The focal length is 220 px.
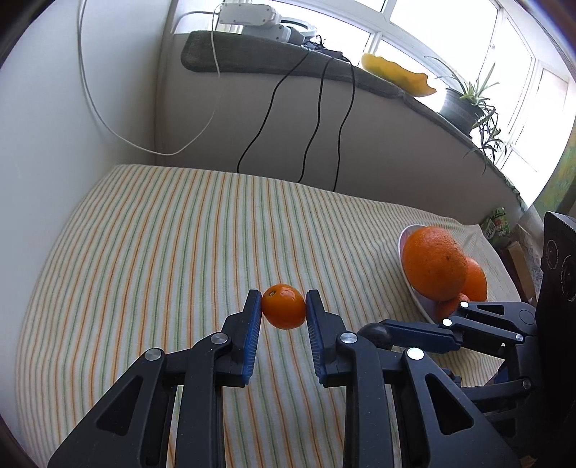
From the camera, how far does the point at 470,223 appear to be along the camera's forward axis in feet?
2.256

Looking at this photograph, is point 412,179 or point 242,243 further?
point 412,179

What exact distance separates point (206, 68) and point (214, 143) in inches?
5.94

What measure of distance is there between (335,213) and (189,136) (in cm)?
31.3

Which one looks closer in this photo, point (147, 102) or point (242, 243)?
point (242, 243)

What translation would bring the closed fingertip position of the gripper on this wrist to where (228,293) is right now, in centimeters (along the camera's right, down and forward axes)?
(-4.4, 0.8, 3.6)

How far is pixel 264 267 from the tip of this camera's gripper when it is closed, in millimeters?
67

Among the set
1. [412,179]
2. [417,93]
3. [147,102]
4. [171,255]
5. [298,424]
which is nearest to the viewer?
[298,424]

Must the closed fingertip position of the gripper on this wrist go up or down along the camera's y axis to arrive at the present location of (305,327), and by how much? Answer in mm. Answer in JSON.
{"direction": "down", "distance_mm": 34}

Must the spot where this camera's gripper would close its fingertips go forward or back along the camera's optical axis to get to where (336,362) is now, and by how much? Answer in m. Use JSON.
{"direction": "back", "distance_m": 0.060}

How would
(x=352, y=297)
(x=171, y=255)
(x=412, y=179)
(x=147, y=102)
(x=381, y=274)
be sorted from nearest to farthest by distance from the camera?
(x=171, y=255) < (x=352, y=297) < (x=381, y=274) < (x=147, y=102) < (x=412, y=179)

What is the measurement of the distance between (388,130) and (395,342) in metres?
0.448

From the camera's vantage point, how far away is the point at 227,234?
0.205 meters

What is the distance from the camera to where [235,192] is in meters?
0.252

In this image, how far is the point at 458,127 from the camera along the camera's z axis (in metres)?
0.430

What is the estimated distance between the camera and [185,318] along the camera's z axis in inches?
5.60

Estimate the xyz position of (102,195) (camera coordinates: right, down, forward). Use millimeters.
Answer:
(-212, -51, 189)

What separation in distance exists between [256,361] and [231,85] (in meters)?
0.401

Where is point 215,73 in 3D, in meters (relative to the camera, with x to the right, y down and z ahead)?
(-0.119, -0.288, 0.292)

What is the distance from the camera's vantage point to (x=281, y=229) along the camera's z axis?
229 millimetres

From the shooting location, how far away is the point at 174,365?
0.221 feet

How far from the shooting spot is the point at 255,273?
187mm

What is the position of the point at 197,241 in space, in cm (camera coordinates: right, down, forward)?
(-7.9, 0.2, 19.0)

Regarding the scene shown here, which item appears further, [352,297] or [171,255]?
[352,297]

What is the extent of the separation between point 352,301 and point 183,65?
1.446 ft

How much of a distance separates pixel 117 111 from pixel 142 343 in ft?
0.966

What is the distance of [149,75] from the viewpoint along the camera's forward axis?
9.72 inches
